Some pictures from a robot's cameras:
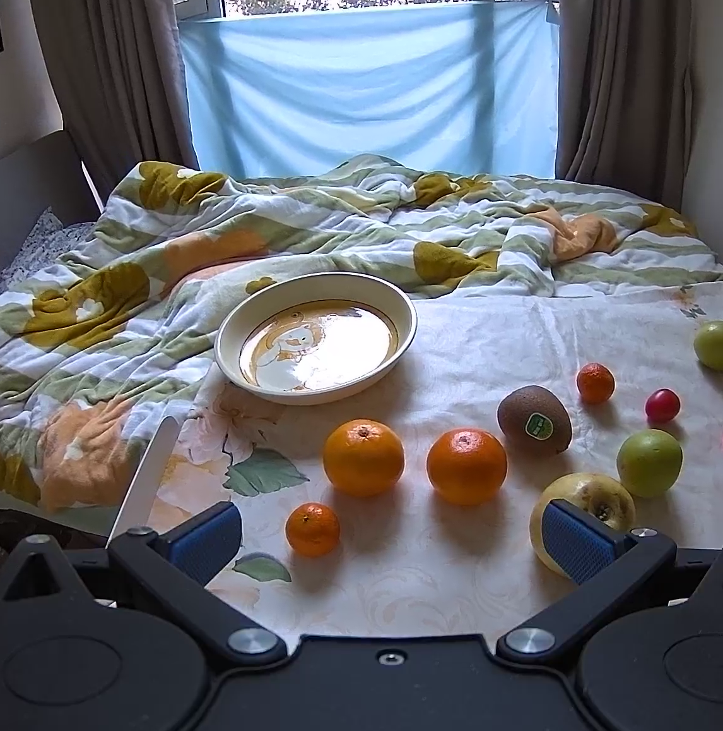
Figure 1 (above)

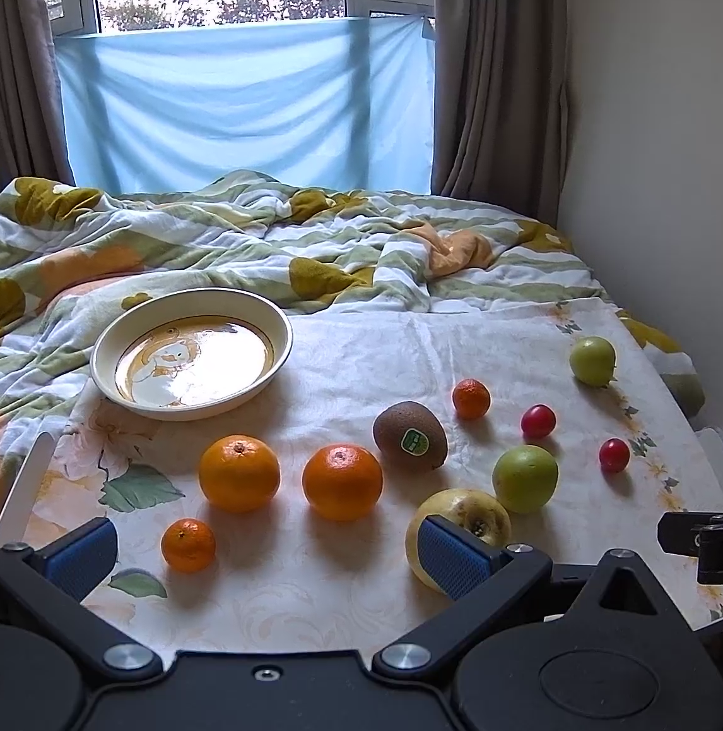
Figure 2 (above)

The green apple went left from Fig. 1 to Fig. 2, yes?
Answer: yes
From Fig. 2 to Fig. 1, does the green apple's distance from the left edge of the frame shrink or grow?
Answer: grow
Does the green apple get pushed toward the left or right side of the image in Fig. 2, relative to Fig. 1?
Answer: left
